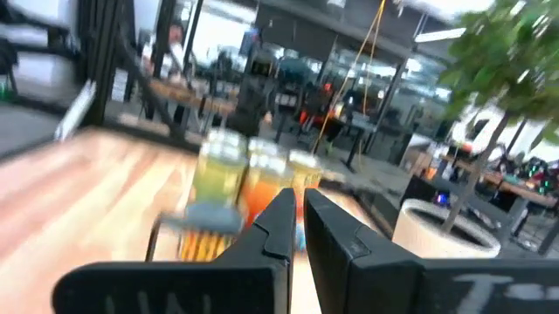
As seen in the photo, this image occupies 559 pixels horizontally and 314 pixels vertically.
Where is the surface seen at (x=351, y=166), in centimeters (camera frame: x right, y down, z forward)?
(117.9, 17.4, 456.3)

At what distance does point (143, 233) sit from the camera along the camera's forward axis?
392 mm

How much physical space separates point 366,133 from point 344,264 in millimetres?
4786

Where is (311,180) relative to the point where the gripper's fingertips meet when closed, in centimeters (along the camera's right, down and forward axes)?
(4.4, 2.2, 35.8)

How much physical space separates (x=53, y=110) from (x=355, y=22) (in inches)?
168.95

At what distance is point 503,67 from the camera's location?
340 millimetres

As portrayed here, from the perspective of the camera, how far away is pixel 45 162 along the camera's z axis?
0.481 meters

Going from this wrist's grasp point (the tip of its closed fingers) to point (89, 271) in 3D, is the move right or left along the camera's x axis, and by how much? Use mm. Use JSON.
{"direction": "left", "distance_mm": 34}

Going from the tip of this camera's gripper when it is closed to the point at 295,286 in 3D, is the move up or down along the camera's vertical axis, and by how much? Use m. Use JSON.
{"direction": "down", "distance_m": 0.131}

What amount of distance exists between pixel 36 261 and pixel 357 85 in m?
4.548

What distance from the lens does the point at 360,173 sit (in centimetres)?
435.1

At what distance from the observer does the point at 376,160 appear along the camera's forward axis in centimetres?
472.6

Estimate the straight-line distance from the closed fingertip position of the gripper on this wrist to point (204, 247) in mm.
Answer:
207

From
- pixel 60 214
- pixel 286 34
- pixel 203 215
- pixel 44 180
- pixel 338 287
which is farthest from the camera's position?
pixel 286 34

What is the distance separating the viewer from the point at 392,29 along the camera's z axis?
4264 millimetres

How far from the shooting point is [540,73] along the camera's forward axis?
0.321 m

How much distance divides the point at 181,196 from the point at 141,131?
12.29 inches

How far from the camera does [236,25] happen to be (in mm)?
3535

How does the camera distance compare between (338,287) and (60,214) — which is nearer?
(338,287)

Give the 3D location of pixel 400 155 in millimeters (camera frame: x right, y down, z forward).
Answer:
(2056, 6, 4762)

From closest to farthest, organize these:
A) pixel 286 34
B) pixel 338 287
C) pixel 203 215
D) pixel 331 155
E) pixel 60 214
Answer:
pixel 338 287 < pixel 203 215 < pixel 60 214 < pixel 286 34 < pixel 331 155

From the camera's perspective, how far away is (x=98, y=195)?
0.440m

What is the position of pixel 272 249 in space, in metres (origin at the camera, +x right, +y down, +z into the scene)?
(-0.001, 0.021, 0.062)

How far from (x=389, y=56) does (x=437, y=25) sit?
839 mm

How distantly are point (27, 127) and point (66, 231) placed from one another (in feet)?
1.239

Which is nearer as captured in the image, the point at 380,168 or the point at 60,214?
the point at 60,214

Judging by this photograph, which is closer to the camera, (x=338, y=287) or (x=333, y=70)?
(x=338, y=287)
